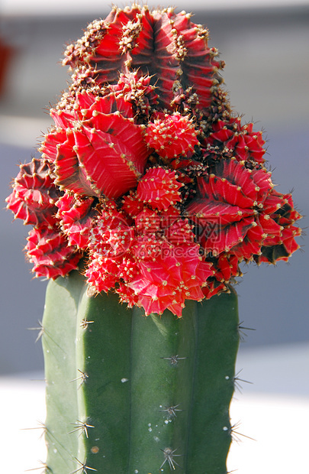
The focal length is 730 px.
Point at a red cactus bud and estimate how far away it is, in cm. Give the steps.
Location: (97, 147)
Opposite edges: (83, 94), (110, 196)
Span in the image = √((110 - 83)² + (196 - 94)²) = 106 px
Physical span ≈ 2.7 cm
Distance from the camera = focal length × physical span / span in the image = 730 × 2.7 / 106 = 18.6 cm
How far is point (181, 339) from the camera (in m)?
0.203
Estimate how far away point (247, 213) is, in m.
0.194
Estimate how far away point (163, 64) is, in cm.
20.6
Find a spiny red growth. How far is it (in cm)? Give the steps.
Location: (151, 169)
Opposite edges: (114, 8), (181, 313)
Span in the image = √((181 - 114)² + (313 - 8)²) = 312 px
Physical span ≈ 8.5 cm
Distance from the camera = focal length × physical span / span in the image = 730 × 8.5 / 312 = 19.9 cm
